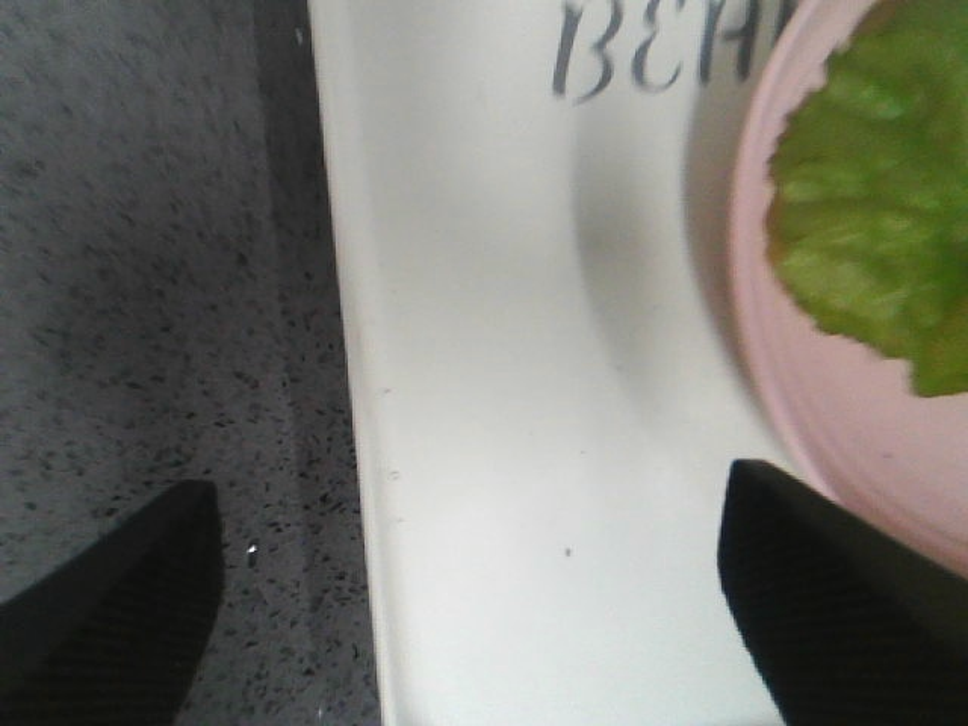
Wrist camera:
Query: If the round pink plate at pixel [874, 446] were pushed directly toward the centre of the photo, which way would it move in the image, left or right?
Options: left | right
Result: left
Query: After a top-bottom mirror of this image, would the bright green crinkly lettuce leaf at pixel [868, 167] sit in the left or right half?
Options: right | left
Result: right
